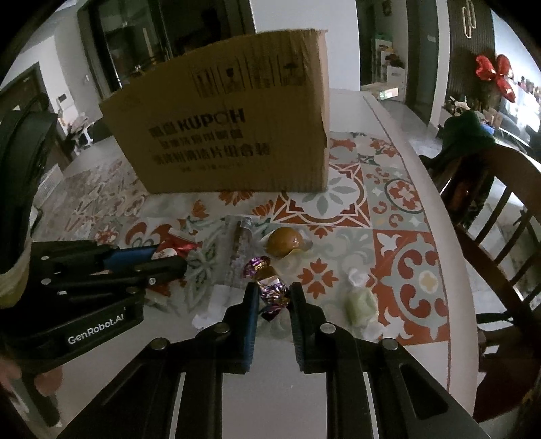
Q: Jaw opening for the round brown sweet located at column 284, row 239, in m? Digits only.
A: 0.027
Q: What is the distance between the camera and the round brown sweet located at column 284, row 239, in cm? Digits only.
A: 15.1
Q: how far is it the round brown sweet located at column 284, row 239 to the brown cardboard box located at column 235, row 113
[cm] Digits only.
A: 10.5
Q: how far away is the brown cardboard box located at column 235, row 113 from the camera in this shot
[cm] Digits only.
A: 14.1
